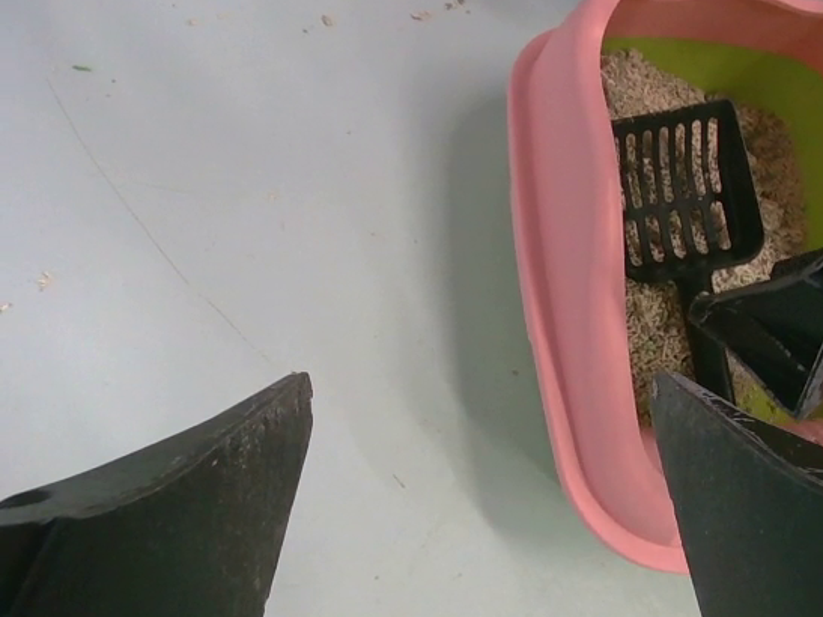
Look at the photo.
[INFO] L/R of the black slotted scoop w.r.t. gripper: right
